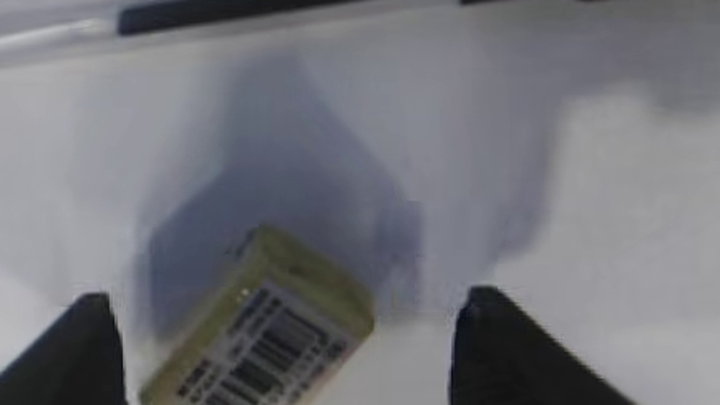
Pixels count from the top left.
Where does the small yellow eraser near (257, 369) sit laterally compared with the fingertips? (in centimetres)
Left 0.3 centimetres.
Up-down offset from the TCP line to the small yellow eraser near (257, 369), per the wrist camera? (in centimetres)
Down 0.7 centimetres.
